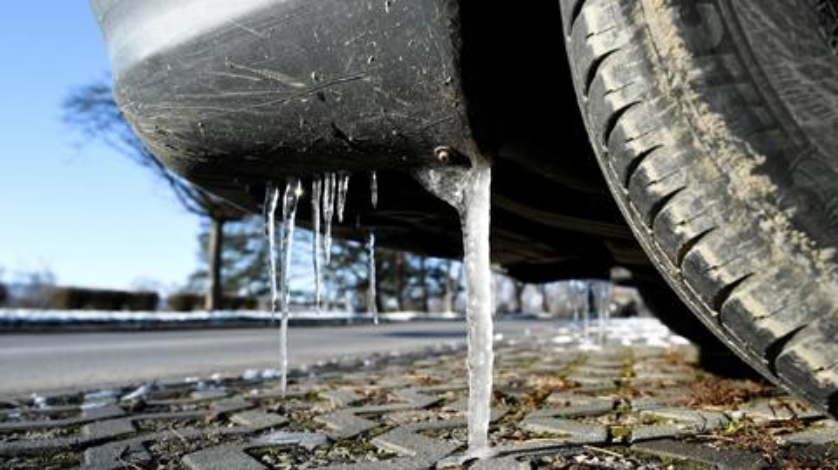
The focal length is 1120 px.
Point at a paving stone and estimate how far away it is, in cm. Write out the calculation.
Position in the image: (702, 455)
Edge pixels: (634, 444), (765, 463)
Apparent size = sqrt((765 - 634)^2 + (463 - 444)^2) = 132 px
Real size: about 10.7 cm
Distance = focal length * real size / apparent size = 1120 * 10.7 / 132 = 90.8 cm
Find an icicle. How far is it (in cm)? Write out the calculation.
Position in the image: (477, 285)
Edge pixels: (463, 170), (484, 456)
Apparent size = sqrt((484 - 463)^2 + (456 - 170)^2) = 287 px
Real size: about 22.7 cm
Distance = focal length * real size / apparent size = 1120 * 22.7 / 287 = 88.6 cm
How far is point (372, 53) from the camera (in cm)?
79.0
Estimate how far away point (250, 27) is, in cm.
82.1
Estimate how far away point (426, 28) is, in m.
0.76
